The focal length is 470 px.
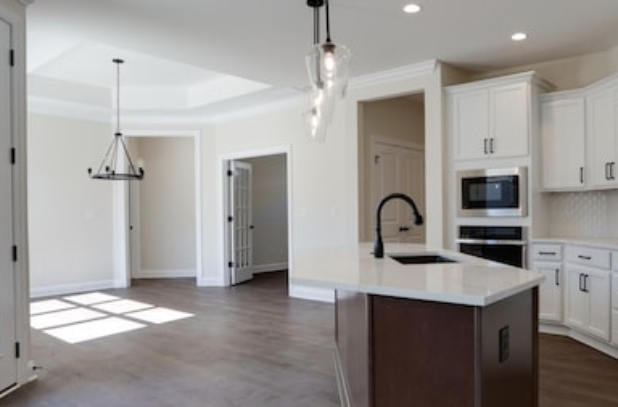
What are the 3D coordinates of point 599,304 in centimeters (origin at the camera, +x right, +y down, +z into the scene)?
(237, 83, 350)

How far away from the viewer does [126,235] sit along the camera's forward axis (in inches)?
306

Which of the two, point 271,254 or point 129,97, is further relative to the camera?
point 271,254

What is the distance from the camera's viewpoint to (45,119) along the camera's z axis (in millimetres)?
7248

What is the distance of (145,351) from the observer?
4262 mm

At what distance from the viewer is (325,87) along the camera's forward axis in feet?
9.43

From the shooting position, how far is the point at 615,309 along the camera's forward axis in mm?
3303

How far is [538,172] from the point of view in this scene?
4.36m

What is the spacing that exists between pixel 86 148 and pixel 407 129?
4.72 metres

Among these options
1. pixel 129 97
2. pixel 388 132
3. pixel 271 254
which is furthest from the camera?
pixel 271 254

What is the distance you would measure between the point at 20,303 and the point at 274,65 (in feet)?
10.4

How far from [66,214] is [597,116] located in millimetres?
6984

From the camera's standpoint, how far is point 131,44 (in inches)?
187

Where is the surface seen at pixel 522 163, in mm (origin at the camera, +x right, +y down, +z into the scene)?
(2092, -396, 4367)

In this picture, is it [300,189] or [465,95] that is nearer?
[465,95]

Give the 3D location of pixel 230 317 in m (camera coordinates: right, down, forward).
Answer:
(-0.84, 1.29, 5.45)

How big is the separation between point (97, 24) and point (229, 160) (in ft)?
11.7

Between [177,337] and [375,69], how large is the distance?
3.47 metres

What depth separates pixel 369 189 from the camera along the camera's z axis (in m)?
5.78

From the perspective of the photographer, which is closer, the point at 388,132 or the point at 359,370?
the point at 359,370

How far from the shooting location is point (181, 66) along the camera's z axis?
6.64 metres

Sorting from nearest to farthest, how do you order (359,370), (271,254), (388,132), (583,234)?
(359,370)
(583,234)
(388,132)
(271,254)

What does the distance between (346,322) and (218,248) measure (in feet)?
17.2
